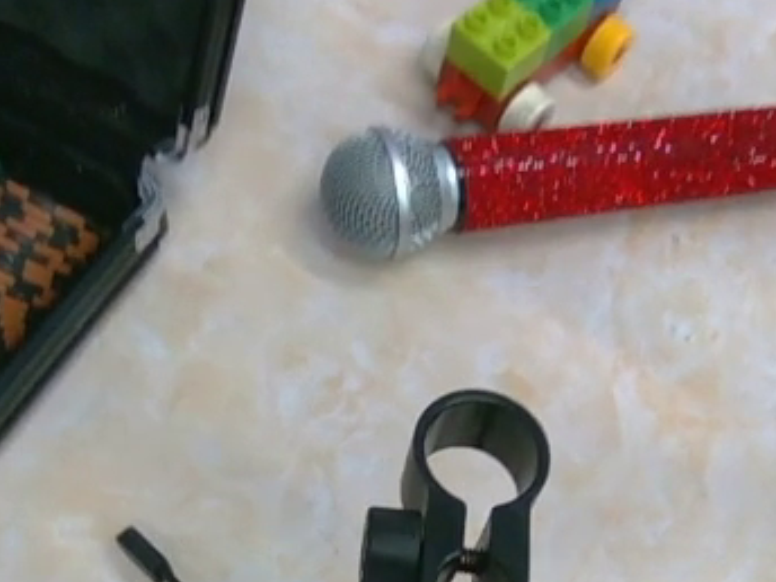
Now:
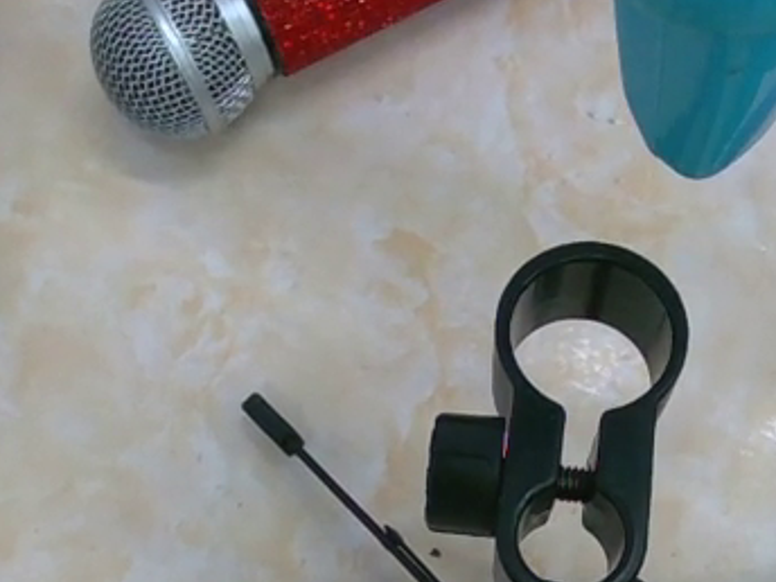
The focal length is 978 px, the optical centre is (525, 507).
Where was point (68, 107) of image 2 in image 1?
[271, 204]
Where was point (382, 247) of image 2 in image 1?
[496, 380]
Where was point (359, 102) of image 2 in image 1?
[501, 269]
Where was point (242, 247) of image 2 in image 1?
[385, 348]
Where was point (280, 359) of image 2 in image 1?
[396, 443]
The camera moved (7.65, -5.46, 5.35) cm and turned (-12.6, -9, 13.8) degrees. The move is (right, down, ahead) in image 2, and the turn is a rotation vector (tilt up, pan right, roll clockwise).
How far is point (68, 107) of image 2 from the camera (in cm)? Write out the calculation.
In image 1: (271, 204)
Lens distortion: small
With the camera's turn undone = (271, 204) rotated by (12.6, 9, -13.8) degrees = (319, 22)
Shift in x = 319 - 68 = 251 px
Pixels from centre = 319 - 525 = -206 px
Depth = (focal length × move right - pixels from centre × move ahead) / shift = (978 × 7.65 - (-206) × 5.35) / 251 = (7481.7 - (-1102.1)) / 251 = 8583.8 / 251 = 34.2 cm
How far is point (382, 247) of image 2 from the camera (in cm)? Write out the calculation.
In image 1: (496, 380)
Lens distortion: small
With the camera's turn undone = (496, 380) rotated by (12.6, 9, -13.8) degrees = (594, 144)
Shift in x = 594 - 382 = 212 px
Pixels from centre = 594 - 525 = 69 px
Depth = (focal length × move right - pixels from centre × move ahead) / shift = (978 × 7.65 - 69 × 5.35) / 212 = (7481.7 - 369.15) / 212 = 7112.55 / 212 = 33.5 cm
